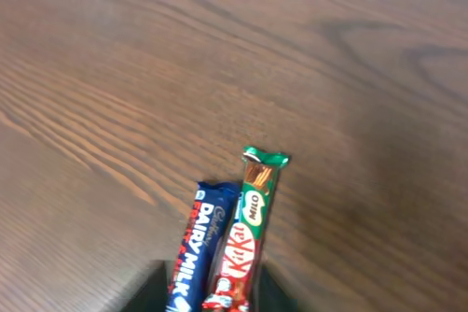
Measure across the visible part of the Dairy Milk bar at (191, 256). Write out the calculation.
Real size ~ 2.7 cm
Edges: (178, 252), (211, 262)
Size in pixels = sqrt((211 - 178)**2 + (262 - 252)**2) = 34 px
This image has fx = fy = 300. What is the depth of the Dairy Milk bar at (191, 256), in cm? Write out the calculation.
Distance = focal length * real size / size in pixels = 300 * 2.7 / 34 = 23.8 cm
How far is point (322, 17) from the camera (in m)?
0.33
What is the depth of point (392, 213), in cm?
25.2
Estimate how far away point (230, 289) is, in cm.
22.8
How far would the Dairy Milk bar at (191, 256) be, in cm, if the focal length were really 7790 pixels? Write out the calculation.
Distance = focal length * real size / size in pixels = 7790 * 2.7 / 34 = 618.6 cm
